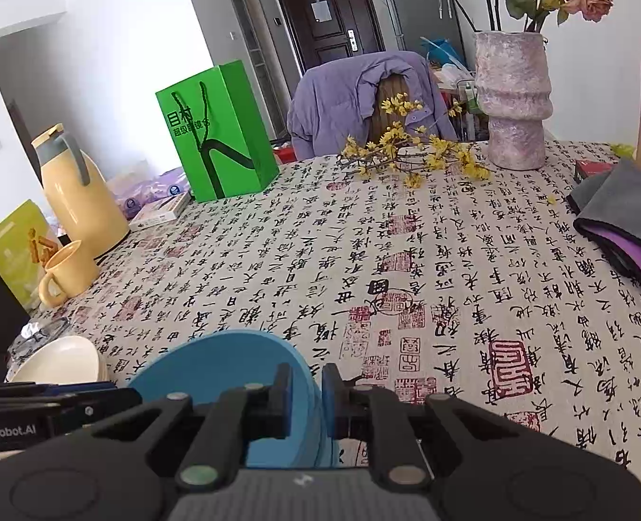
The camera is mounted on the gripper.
The blue bowls at pixel (x=218, y=363) from the yellow mug at pixel (x=71, y=268), distance?
a: 236 centimetres
b: 87 centimetres
c: 143 centimetres
d: 52 centimetres
-> d: 52 centimetres
The point at (x=539, y=133) from the point at (x=437, y=361), distance?
a: 46 centimetres
b: 12 centimetres
c: 23 centimetres
-> a: 46 centimetres
The point at (x=406, y=33) from the point at (x=445, y=371), distance?
a: 198 centimetres
b: 128 centimetres
c: 306 centimetres
-> c: 306 centimetres
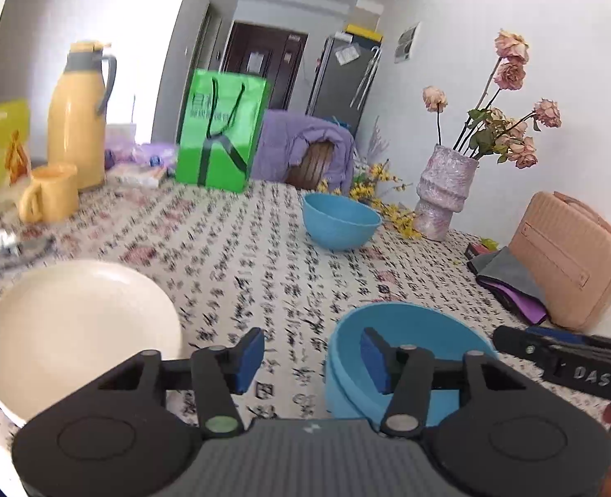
The printed tablecloth at pixel (x=249, y=248) from the point at (x=393, y=356), distance?
a: 19 centimetres
b: 40 centimetres
c: 9 centimetres
-> b: 40 centimetres
The point at (x=505, y=73) from the point at (x=233, y=427), distance?
a: 68 centimetres
b: 111 centimetres
c: 42 centimetres
d: 181 centimetres
-> a: 68 centimetres
The point at (x=478, y=330) from the point at (x=380, y=353), distance?
a: 58 centimetres
b: 81 centimetres
c: 41 centimetres
d: 29 centimetres
-> c: 41 centimetres
